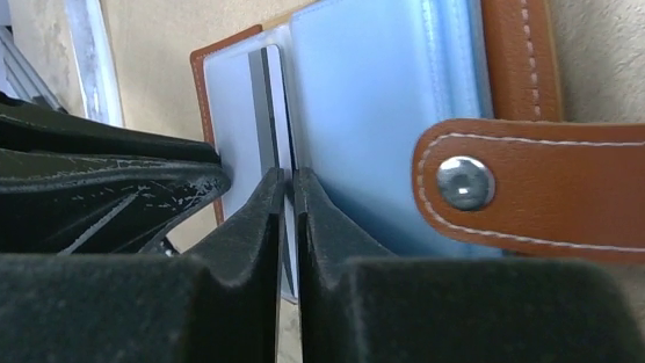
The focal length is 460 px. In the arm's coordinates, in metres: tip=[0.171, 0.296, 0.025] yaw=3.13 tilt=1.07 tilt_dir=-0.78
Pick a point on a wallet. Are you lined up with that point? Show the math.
Wallet: pixel (383, 102)
Where the gripper would land if it went straight down: (320, 168)
Gap right in the image ~ 0.042 m
Gap up in the image ~ 0.031 m
Image right, in the arm's axes = (cos(yaw), sin(yaw)) = (cos(3.13), sin(3.13)) = (-1.000, 0.012)
Image up, in the arm's axes = (-sin(yaw), cos(yaw)) = (-0.012, -1.000)
Move = gap right * image right + gap up * image up = 0.042 * (-1.000, 0.012) + 0.031 * (-0.012, -1.000) = (-0.042, -0.030) m
Target = tip + move = (0.171, 0.296) + (-0.042, -0.030) = (0.129, 0.266) m
Length of the move = sqrt((-0.042)**2 + (-0.030)**2) = 0.052 m
Lined up (within 0.02 m)? 0.052 >= 0.02, so no
